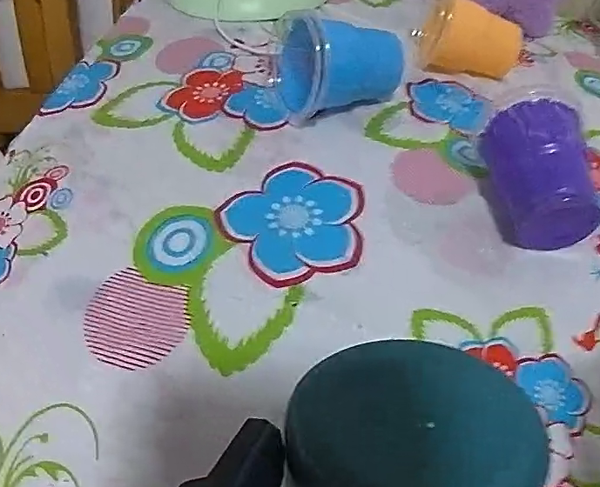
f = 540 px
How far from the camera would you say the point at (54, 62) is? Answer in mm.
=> Roughly 690 mm from the viewpoint.
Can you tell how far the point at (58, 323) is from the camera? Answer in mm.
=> 255 mm, roughly.
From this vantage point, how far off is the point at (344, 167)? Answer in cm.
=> It's roughly 34 cm from the lens.
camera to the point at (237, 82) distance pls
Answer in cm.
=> 41 cm or so.
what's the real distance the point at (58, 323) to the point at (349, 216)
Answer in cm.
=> Best guess: 17 cm.
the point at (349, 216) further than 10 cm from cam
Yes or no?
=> yes
